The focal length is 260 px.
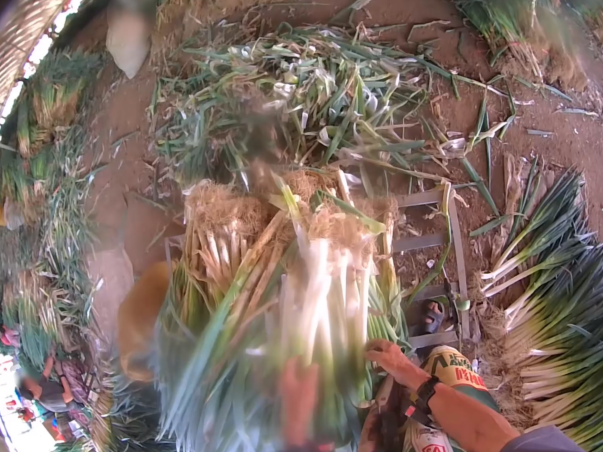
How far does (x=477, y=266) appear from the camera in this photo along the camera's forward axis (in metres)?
0.931

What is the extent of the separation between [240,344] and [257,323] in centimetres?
7.3

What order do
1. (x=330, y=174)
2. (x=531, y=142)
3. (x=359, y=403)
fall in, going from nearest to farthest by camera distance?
(x=359, y=403), (x=330, y=174), (x=531, y=142)

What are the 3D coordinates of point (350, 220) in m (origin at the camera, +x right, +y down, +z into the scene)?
(0.118, -0.013, 0.608)

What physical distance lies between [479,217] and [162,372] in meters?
1.402

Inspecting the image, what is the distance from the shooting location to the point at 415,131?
3.453 feet

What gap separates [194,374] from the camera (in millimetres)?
556

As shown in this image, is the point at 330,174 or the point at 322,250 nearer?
the point at 322,250

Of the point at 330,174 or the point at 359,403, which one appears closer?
the point at 359,403

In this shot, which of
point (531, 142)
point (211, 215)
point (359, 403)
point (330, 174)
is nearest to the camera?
point (359, 403)

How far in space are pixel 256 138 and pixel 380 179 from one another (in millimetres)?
583

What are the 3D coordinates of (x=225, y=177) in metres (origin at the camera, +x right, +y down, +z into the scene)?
(-0.379, -0.240, 1.209)

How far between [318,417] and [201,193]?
0.678 metres

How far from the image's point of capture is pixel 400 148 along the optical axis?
40.90 inches

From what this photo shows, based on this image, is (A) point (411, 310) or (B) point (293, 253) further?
(A) point (411, 310)

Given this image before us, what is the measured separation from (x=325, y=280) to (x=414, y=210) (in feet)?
2.277

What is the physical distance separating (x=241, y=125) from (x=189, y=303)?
81.9cm

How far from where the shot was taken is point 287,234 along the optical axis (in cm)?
59.7

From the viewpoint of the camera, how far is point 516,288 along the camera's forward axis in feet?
2.811

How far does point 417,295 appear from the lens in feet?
2.505

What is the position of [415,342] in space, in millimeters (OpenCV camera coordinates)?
(382, 396, 738)

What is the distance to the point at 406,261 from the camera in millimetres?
1027

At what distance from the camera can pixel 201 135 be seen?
114.3 cm
